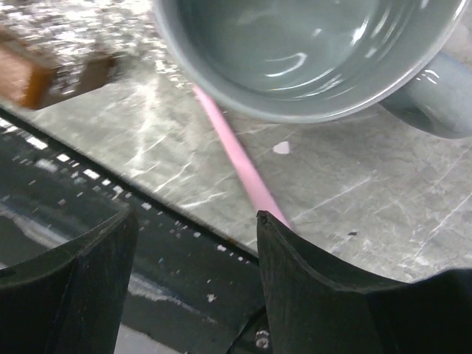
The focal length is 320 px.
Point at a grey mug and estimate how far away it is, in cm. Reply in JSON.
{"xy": [296, 60], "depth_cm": 16.7}
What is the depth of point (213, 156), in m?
0.204
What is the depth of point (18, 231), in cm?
23.8
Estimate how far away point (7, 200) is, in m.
0.231
